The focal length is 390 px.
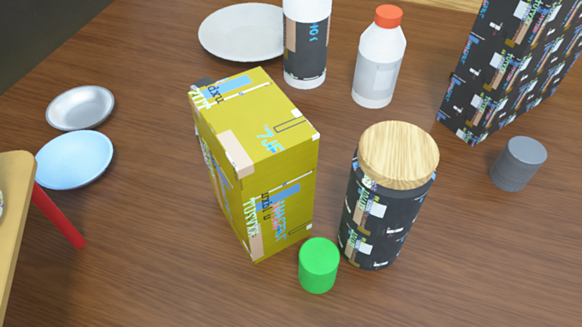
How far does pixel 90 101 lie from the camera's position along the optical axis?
20.81 inches

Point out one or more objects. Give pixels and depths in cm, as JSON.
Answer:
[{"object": "bowl", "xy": [73, 159], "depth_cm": 46.5}, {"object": "box", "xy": [258, 159], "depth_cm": 27.3}, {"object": "cylinder", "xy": [517, 163], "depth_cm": 41.0}, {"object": "plate", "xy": [244, 32], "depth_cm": 63.2}]

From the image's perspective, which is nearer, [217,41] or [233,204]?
[233,204]

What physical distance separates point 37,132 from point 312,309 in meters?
0.407

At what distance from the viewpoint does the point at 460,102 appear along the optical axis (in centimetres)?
46.7

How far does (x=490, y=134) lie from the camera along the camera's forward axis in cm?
49.5

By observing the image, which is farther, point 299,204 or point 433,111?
point 433,111

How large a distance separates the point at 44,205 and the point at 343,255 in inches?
10.75

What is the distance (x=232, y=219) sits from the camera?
387 mm

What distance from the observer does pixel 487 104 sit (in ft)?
1.436

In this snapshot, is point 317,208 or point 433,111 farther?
point 433,111

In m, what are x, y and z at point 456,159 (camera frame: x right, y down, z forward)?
(0.199, -0.004, 0.472)

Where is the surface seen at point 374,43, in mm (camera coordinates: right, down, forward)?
(98, -141, 460)

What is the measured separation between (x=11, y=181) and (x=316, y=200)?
27.8cm

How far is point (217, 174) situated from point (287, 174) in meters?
0.080

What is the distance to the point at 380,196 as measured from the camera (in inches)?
11.16

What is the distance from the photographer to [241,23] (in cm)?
64.5

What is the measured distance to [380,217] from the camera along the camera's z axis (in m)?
0.303
